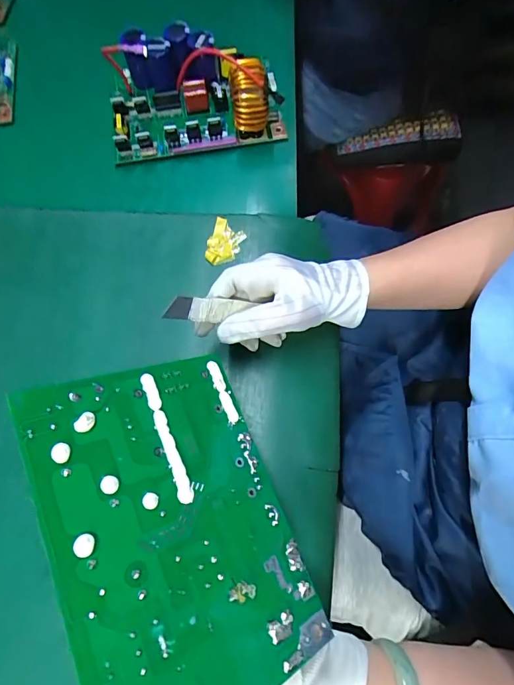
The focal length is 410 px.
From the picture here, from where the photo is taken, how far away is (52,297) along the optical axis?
400 millimetres

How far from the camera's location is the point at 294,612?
0.809 feet

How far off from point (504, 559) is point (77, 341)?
39.4cm

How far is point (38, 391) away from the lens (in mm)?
233

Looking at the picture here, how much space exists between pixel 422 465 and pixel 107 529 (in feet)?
1.15

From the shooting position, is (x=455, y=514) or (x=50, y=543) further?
(x=455, y=514)

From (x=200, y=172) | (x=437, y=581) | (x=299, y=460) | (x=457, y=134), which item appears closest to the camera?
(x=299, y=460)

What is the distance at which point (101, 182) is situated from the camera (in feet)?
1.48

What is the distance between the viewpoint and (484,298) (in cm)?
37.1

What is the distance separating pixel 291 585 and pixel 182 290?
0.28 metres

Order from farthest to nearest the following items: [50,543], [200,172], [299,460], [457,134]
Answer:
1. [457,134]
2. [200,172]
3. [299,460]
4. [50,543]

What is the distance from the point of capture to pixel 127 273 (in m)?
0.41

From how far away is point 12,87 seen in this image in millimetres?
498

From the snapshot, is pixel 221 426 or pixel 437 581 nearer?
pixel 221 426

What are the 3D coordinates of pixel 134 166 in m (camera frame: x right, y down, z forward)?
(-0.138, -0.197, 0.465)

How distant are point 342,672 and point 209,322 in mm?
264

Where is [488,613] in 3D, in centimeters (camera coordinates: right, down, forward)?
(21.8, 25.5, 38.4)

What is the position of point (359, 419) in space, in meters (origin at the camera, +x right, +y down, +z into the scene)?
(0.120, 0.091, 0.484)

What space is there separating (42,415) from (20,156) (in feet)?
1.27

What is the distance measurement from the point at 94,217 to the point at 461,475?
1.515 feet

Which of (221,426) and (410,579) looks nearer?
(221,426)

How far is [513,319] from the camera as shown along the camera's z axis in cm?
34.7

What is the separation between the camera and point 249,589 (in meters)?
0.24
